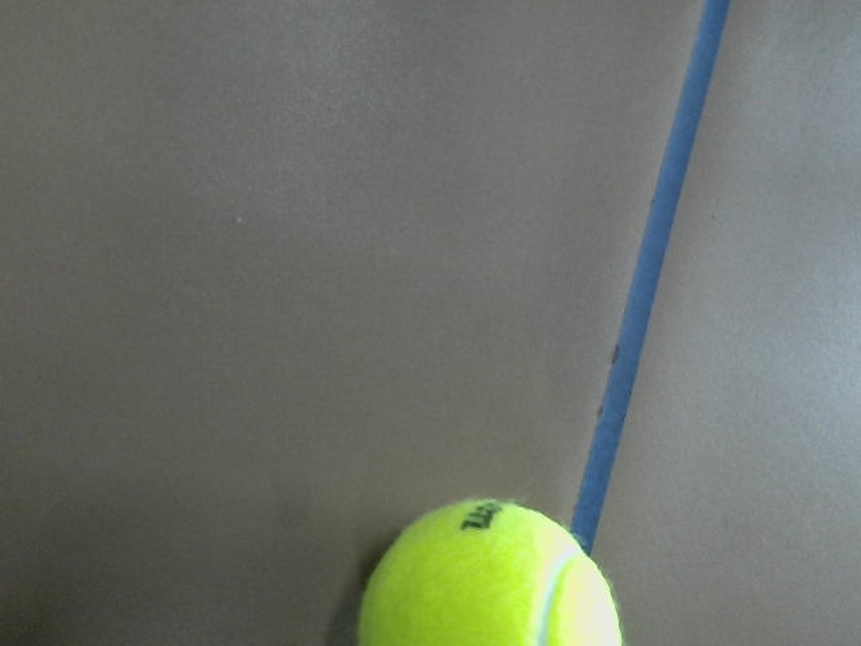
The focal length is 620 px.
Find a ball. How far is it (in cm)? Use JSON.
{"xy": [482, 572], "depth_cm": 15.0}
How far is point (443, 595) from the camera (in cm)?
15.0
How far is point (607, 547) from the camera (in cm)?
21.8
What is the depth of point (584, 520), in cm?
21.5
